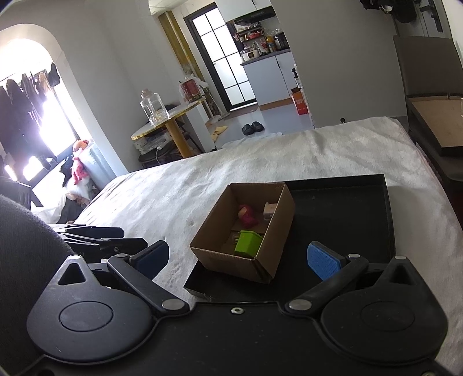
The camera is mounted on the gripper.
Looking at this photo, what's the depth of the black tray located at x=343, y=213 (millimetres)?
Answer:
In this image, the depth of the black tray located at x=343, y=213 is roughly 452 millimetres.
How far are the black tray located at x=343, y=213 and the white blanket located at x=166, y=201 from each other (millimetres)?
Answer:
The straight-line distance between the black tray located at x=343, y=213 and the white blanket located at x=166, y=201 is 676 millimetres.
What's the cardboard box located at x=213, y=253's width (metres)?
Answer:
The width of the cardboard box located at x=213, y=253 is 0.180 metres.
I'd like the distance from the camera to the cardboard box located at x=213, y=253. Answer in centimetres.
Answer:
The range from the camera to the cardboard box located at x=213, y=253 is 38.7 centimetres.
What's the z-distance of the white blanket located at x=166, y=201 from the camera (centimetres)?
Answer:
The estimated depth of the white blanket located at x=166, y=201 from the camera is 86.2 centimetres.
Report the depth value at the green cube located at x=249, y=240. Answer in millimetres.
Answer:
From where the picture was taken, the green cube located at x=249, y=240 is about 427 millimetres away.
